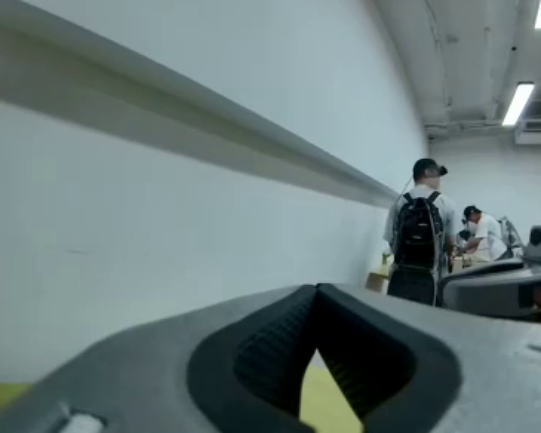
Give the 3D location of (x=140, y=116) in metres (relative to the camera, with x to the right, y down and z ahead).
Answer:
(-0.350, -0.244, 0.526)

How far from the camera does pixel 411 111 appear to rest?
2.23 meters

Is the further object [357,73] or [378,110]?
[378,110]

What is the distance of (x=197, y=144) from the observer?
2.142 ft

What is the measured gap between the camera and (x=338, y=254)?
1.33m

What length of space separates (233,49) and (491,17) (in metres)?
2.72

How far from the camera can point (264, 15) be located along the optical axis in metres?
0.55

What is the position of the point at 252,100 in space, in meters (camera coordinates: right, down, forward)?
(-0.060, -0.324, 0.583)

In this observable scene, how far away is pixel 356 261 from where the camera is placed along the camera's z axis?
1537mm

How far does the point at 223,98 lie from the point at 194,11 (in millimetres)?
235

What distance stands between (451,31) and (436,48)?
36.3 centimetres

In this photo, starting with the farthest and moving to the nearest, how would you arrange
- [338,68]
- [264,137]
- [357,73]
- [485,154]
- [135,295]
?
[485,154]
[357,73]
[338,68]
[264,137]
[135,295]

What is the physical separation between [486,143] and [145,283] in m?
4.95

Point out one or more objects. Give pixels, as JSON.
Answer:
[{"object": "cloth", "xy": [332, 427]}]

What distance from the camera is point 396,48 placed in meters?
1.70

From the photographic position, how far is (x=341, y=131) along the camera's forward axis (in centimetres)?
95.9

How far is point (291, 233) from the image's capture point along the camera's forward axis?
1.00 m
